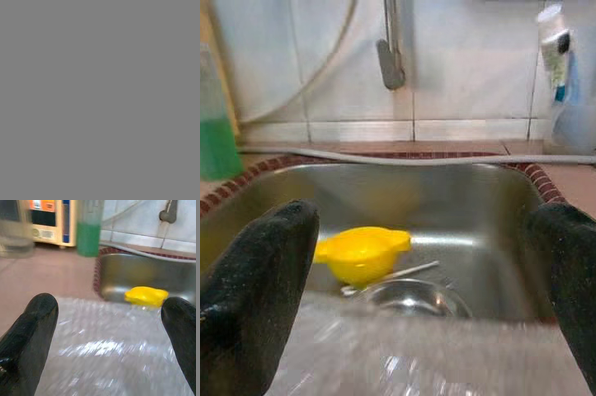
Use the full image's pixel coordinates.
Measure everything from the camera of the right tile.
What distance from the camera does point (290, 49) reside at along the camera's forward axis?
0.540 metres

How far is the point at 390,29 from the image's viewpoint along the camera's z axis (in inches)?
19.17

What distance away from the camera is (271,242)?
0.234ft

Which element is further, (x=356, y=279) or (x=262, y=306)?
(x=356, y=279)

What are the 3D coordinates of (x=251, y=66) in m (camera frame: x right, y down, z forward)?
(-0.250, -0.225, 0.557)

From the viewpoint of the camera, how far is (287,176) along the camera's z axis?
0.519 m

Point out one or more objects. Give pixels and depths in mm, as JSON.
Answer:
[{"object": "small steel bowl", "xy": [415, 299], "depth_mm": 441}, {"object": "tap", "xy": [391, 49], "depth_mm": 469}, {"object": "steel sink", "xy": [475, 193], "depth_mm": 509}, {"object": "spoon", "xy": [417, 268], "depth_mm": 500}, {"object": "yellow bowl", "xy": [362, 251], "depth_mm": 467}]

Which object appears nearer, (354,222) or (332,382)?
(332,382)

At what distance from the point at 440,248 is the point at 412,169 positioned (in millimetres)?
137

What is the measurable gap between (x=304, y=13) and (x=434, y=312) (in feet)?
1.595

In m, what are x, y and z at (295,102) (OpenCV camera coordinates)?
(-0.180, -0.167, 0.576)

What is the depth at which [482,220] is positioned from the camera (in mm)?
521

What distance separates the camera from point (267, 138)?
1.996 feet

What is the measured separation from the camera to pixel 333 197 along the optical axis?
0.542 meters

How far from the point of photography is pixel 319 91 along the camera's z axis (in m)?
0.564

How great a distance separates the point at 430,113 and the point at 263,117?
299mm

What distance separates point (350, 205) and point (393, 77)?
0.212 meters
